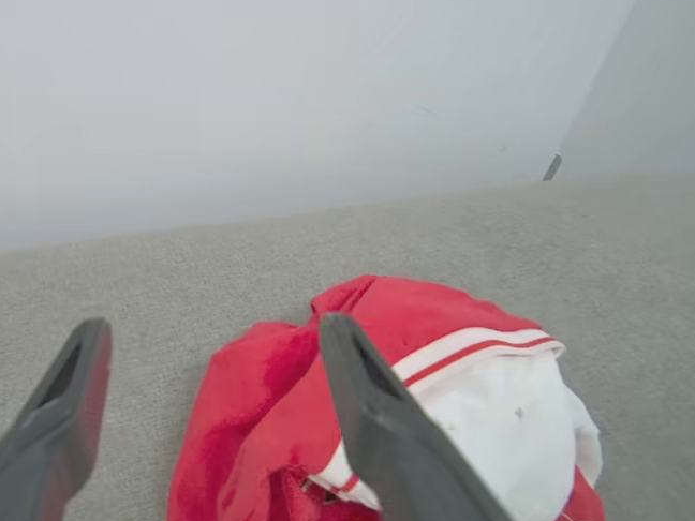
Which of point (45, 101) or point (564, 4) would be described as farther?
point (564, 4)

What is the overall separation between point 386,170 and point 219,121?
0.761ft

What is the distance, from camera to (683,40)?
776mm

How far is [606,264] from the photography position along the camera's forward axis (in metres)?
0.463

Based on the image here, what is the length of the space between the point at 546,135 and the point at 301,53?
0.395 m

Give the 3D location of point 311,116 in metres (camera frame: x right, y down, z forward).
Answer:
(-0.038, -0.153, 0.560)

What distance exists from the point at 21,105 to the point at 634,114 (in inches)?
31.31

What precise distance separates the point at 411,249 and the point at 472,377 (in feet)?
0.626

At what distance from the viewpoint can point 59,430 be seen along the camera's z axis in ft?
0.228

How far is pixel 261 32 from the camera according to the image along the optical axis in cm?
47.3

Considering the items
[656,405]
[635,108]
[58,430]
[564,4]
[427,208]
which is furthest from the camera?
[635,108]

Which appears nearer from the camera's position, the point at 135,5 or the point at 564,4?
the point at 135,5

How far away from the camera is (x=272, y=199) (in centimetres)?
60.3

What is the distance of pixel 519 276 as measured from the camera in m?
0.430

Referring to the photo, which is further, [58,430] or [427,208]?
[427,208]

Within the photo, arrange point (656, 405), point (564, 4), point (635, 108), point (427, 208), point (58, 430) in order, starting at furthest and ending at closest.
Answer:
point (635, 108) > point (564, 4) > point (427, 208) > point (656, 405) > point (58, 430)

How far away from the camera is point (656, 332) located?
1.331ft

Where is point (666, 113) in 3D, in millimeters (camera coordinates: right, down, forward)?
(450, -214, 864)

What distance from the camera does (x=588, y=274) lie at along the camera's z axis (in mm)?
447

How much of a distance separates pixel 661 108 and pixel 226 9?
26.70 inches

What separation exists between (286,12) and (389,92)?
0.525ft

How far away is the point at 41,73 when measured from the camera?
0.390 metres

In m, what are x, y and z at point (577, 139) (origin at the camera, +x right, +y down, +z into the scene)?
(0.306, -0.166, 0.800)
